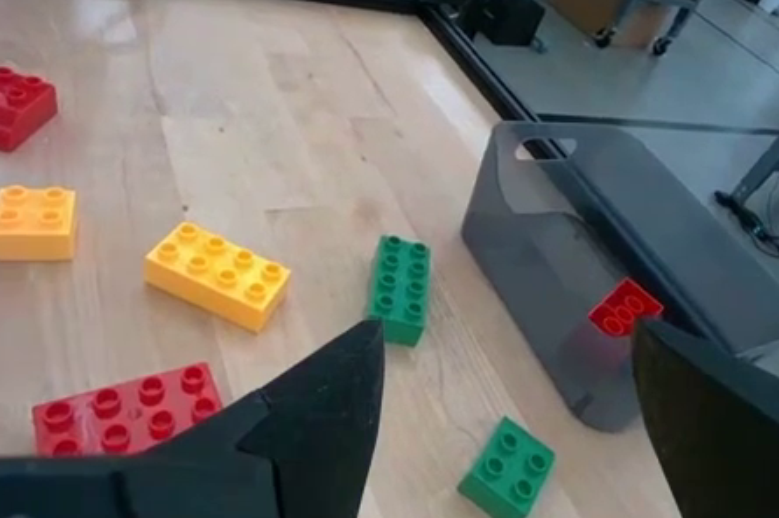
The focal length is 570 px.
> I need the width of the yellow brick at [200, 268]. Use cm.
Around 3.5cm
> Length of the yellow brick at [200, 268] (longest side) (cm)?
Around 6.6cm
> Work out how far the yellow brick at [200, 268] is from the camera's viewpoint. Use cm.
Around 27.7cm
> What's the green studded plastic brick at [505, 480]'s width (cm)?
Around 3.0cm
